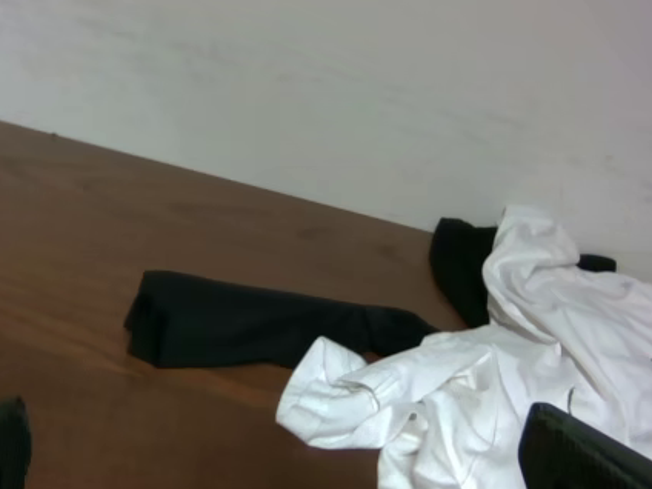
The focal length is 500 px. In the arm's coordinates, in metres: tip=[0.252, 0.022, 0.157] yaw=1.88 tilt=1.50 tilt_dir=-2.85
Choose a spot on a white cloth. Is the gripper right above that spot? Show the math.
White cloth: pixel (595, 345)
Spot straight below the gripper: below the image
Offset right in the image ≈ 0.262 m
Offset up in the image ≈ 0.227 m
Image right, in the arm's axes = (cos(yaw), sin(yaw)) = (cos(1.88), sin(1.88)) = (-0.304, 0.953)
Image up, in the arm's axes = (-sin(yaw), cos(yaw)) = (-0.953, -0.304)
Move = offset right × image right + offset up × image up = 0.262 × (-0.304, 0.953) + 0.227 × (-0.953, -0.304) = (-0.296, 0.181) m
New position = tip + move = (0.252, 0.022) + (-0.296, 0.181) = (-0.044, 0.203) m
Length of the move = √((-0.296)² + 0.181²) = 0.347 m
Lined up (within 0.02 m)? 0.347 ≥ 0.02, so no
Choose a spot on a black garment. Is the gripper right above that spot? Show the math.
Black garment: pixel (203, 322)
Spot straight below the gripper: below the image
Offset right in the image ≈ -0.028 m
Offset up in the image ≈ 0.217 m
Image right, in the arm's axes = (cos(yaw), sin(yaw)) = (cos(1.88), sin(1.88)) = (-0.304, 0.953)
Image up, in the arm's axes = (-sin(yaw), cos(yaw)) = (-0.953, -0.304)
Move = offset right × image right + offset up × image up = -0.028 × (-0.304, 0.953) + 0.217 × (-0.953, -0.304) = (-0.198, -0.093) m
New position = tip + move = (0.252, 0.022) + (-0.198, -0.093) = (0.054, -0.071) m
Length of the move = √((-0.198)² + (-0.093)²) = 0.219 m
Lined up (within 0.02 m)? 0.219 ≥ 0.02, so no
